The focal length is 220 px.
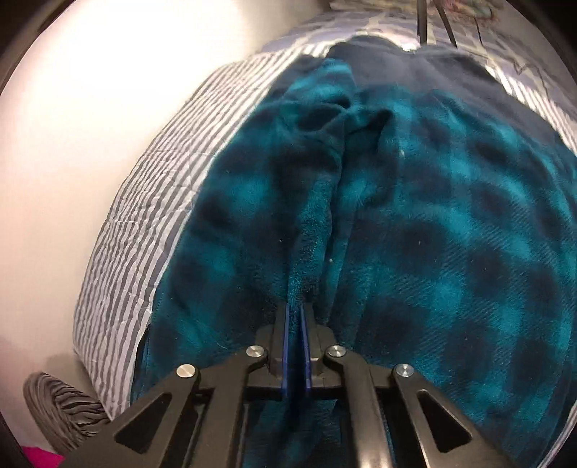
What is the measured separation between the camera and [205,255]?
0.489ft

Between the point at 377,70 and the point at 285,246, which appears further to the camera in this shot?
the point at 377,70

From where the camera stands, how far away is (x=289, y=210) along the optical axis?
5.50 inches

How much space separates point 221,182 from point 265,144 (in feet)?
0.149

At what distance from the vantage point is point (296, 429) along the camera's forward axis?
0.101 metres

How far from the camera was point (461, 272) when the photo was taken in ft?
0.328

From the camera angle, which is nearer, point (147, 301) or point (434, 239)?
point (434, 239)

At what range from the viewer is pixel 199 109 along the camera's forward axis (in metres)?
0.321

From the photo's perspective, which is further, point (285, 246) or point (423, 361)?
point (285, 246)

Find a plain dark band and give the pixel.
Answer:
(433,79)

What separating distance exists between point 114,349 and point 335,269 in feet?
1.034

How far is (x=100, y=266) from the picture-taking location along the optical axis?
0.947ft

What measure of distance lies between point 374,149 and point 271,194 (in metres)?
0.083

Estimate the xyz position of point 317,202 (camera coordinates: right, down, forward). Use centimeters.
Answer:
(1.8, -2.9, 13.4)

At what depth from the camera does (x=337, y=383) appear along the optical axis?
0.067m

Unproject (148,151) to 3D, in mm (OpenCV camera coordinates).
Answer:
(-268, -189, 332)

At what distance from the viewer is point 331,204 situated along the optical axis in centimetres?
13.9

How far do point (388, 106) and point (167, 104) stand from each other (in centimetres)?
45.1
